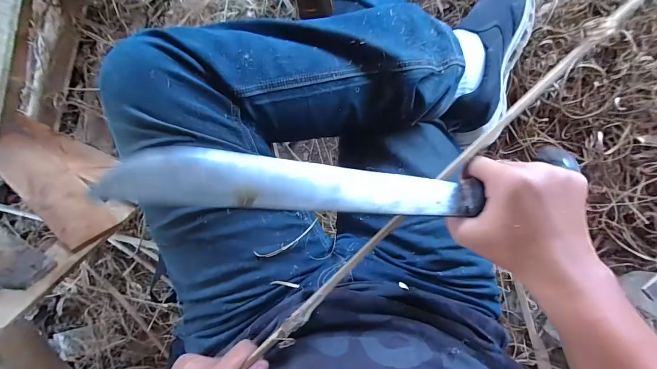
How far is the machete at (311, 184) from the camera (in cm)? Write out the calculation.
Endpoints: (108, 174), (482, 190)
Physical size ≈ 29.2 cm
Apparent size = √((482 - 108)² + (190 - 174)²) = 374 px
Focal length ≈ 320 px
Distance = focal length × physical size / apparent size = 320 × 29.2 / 374 = 25.0 cm
